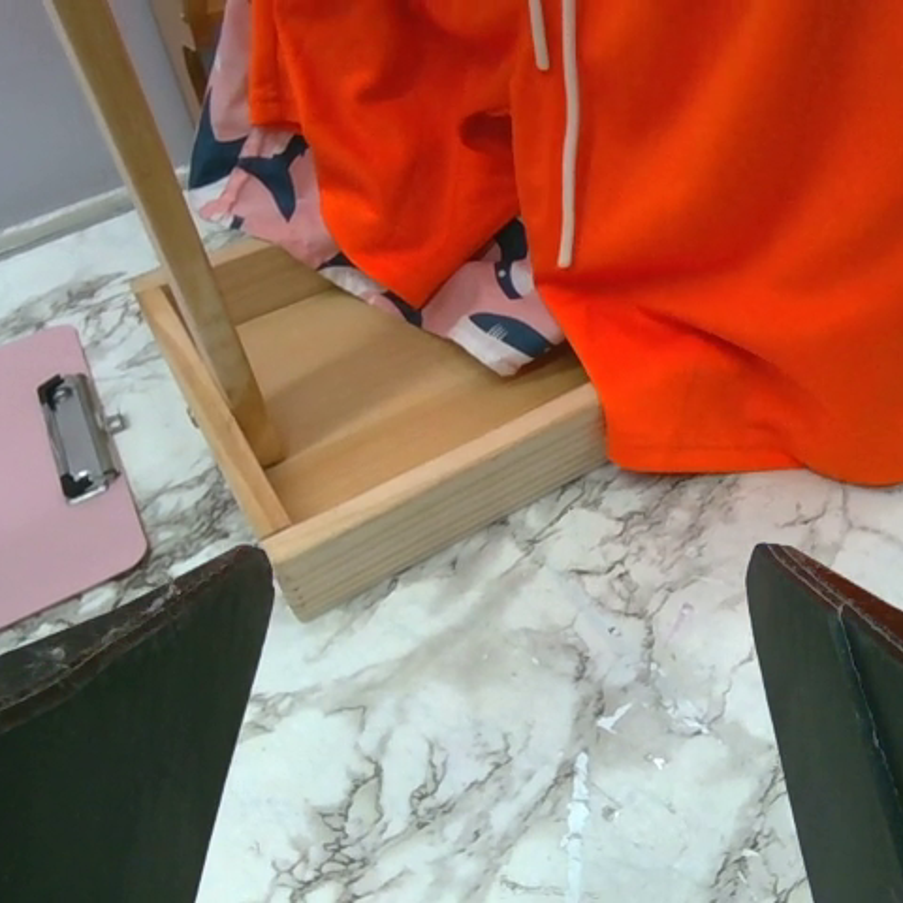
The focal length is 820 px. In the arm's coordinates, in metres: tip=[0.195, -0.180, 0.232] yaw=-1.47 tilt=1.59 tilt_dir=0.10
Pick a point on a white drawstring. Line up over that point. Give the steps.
White drawstring: pixel (570, 93)
Spot straight below the gripper: (542, 886)
Offset right in the picture: about 0.016 m
Offset up in the picture: about 0.286 m
Picture right, in the arm's axes = (cos(yaw), sin(yaw)) = (cos(-1.47), sin(-1.47)) = (0.101, -0.995)
Picture up, in the arm's axes = (-sin(yaw), cos(yaw)) = (0.995, 0.101)
Move = offset right * picture right + offset up * picture up = 0.016 * (0.101, -0.995) + 0.286 * (0.995, 0.101) = (0.286, 0.013) m
Goal = tip + move = (0.195, -0.180) + (0.286, 0.013) = (0.481, -0.167) m
Length of the move = sqrt(0.286^2 + 0.013^2) = 0.286 m
Lined up already (within 0.02 m)? 0.286 >= 0.02, so no
